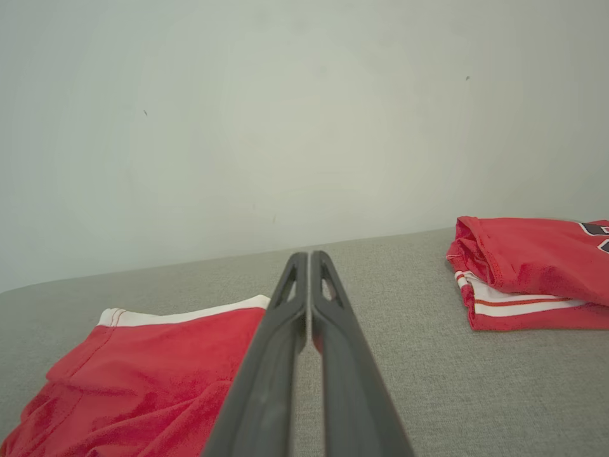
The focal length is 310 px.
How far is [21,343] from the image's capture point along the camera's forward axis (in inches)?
14.42

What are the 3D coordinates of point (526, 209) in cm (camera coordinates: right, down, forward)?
(43.4, -3.9, 57.7)

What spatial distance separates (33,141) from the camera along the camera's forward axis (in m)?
0.647

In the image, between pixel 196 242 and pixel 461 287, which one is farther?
pixel 196 242

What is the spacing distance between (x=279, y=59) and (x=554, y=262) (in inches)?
19.74

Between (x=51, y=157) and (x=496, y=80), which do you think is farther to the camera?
(x=51, y=157)

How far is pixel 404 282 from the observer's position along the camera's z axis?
13.10 inches

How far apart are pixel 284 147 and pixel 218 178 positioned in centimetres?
14.6

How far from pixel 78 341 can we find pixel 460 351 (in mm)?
395

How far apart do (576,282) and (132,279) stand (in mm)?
545

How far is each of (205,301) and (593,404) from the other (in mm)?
366

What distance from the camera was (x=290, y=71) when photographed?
0.548 meters

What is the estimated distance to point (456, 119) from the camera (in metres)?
0.541

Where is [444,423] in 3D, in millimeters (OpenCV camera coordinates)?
(92, 129, 187)

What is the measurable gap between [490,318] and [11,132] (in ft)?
2.928

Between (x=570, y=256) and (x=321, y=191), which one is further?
(x=321, y=191)

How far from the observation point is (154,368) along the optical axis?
20.8cm

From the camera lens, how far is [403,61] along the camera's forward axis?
523mm

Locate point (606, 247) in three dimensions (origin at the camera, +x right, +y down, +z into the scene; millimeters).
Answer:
(296, 17, 278)

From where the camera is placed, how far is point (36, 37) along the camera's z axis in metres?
0.580

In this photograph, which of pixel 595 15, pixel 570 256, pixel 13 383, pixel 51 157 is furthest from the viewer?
pixel 51 157

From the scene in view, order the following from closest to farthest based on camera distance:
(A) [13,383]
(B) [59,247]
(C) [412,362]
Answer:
(C) [412,362], (A) [13,383], (B) [59,247]

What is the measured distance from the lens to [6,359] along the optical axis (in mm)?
343
